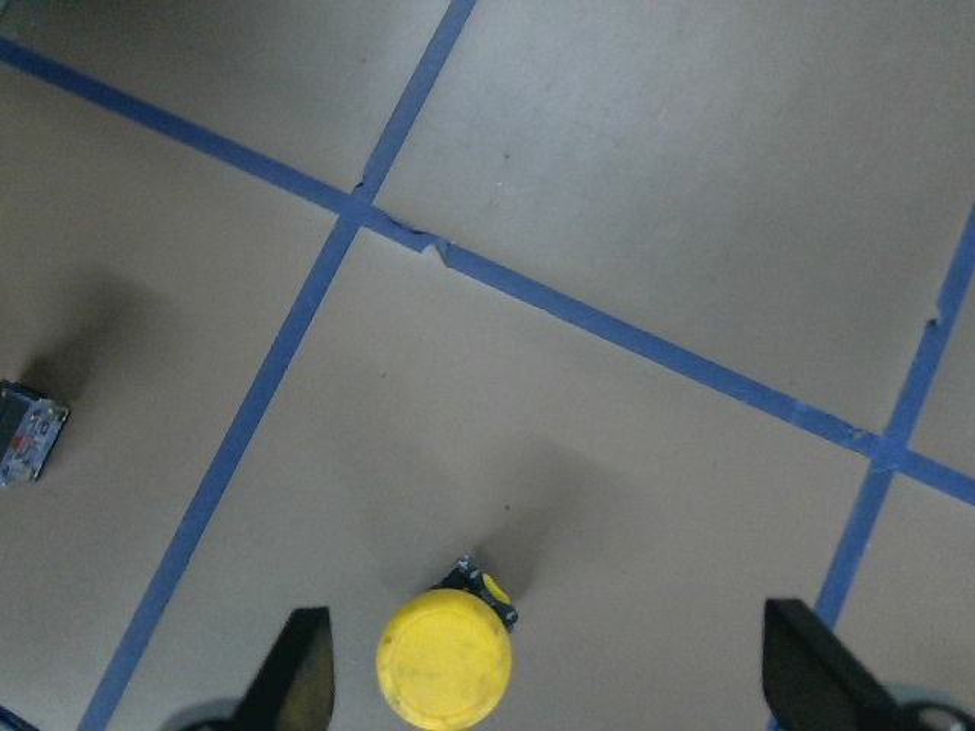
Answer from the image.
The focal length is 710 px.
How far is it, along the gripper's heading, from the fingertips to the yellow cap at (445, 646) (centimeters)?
About 4.0cm.
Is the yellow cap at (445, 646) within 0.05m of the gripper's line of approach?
Yes.
